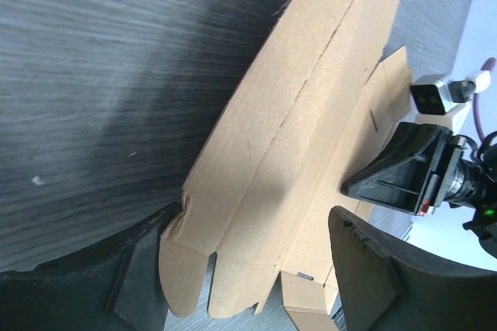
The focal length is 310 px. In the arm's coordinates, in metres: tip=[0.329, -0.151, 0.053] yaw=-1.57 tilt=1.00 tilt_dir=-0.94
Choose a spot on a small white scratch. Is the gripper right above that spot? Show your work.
Small white scratch: pixel (35, 180)
Spot straight below the gripper: (201, 188)
Gap right in the picture: about -0.074 m
Gap up in the picture: about 0.029 m
Picture right, in the arm's axes = (cos(yaw), sin(yaw)) = (cos(-1.57), sin(-1.57)) = (0.001, -1.000)
Picture up, in the arm's axes = (-sin(yaw), cos(yaw)) = (1.000, 0.001)
Move = gap right * picture right + gap up * picture up = -0.074 * (0.001, -1.000) + 0.029 * (1.000, 0.001) = (0.029, 0.074) m
Goal = tip + move = (0.329, -0.151) + (0.029, 0.074) = (0.358, -0.077) m
Distance to move = sqrt(0.029^2 + 0.074^2) = 0.079 m
Lined up (within 0.02 m)? 0.079 >= 0.02, so no
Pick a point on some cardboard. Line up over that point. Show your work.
Cardboard: pixel (305, 125)
Spot straight below the gripper: (201, 188)
Gap right in the picture: about 0.006 m
Gap up in the picture: about 0.043 m
Picture right, in the arm's axes = (cos(yaw), sin(yaw)) = (cos(-1.57), sin(-1.57)) = (0.001, -1.000)
Picture up, in the arm's axes = (-sin(yaw), cos(yaw)) = (1.000, 0.001)
Move = gap right * picture right + gap up * picture up = 0.006 * (0.001, -1.000) + 0.043 * (1.000, 0.001) = (0.043, -0.006) m
Goal = tip + move = (0.329, -0.151) + (0.043, -0.006) = (0.372, -0.157) m
Distance to move = sqrt(0.043^2 + (-0.006)^2) = 0.043 m
Lined up already (within 0.02 m)? 0.043 >= 0.02, so no
